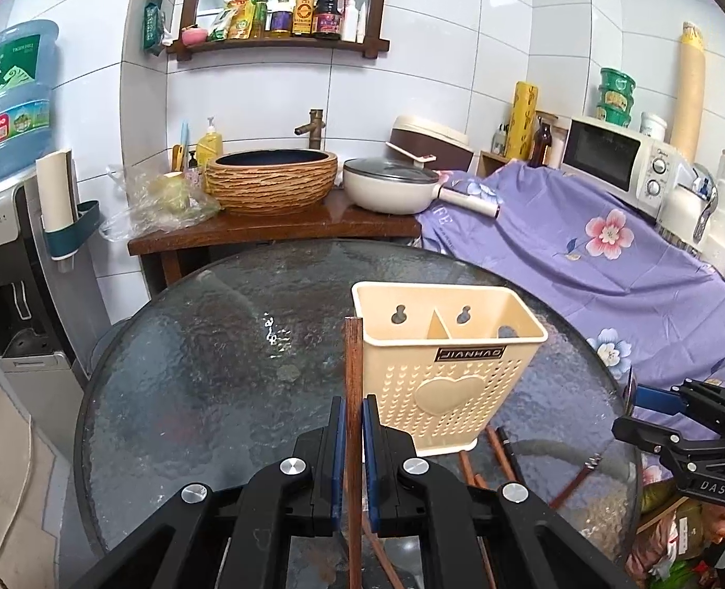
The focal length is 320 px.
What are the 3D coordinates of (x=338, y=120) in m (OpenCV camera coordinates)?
(-0.086, -0.652, 1.073)

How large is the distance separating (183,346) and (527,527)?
435mm

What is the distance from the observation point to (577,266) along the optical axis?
29.79 inches

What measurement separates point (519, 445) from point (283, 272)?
1.542ft

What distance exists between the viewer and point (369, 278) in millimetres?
583

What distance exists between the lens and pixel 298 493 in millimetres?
65

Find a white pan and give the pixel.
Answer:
(390, 185)

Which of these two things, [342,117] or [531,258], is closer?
[531,258]

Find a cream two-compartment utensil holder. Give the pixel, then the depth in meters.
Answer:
(448,360), 0.207 meters

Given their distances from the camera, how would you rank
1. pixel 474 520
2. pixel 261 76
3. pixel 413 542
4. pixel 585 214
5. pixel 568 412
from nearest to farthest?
pixel 474 520 → pixel 413 542 → pixel 568 412 → pixel 585 214 → pixel 261 76

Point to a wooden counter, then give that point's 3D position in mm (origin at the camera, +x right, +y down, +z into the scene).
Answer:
[273,227], at (-219, -168, 760)

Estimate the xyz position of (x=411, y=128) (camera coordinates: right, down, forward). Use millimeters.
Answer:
(165, -558, 966)

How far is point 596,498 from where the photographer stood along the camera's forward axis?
230 mm

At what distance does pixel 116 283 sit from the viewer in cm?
74.4

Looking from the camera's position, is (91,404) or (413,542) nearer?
(413,542)

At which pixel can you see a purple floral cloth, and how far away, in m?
[617,262], 0.675 m

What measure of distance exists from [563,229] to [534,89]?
2.115 ft

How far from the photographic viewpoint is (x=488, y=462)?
0.281 meters

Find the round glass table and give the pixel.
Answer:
(189, 378)

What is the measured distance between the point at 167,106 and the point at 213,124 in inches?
8.06

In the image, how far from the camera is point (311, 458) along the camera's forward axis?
0.078 meters

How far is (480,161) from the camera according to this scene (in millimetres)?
1299

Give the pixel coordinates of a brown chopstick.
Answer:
[353,367]
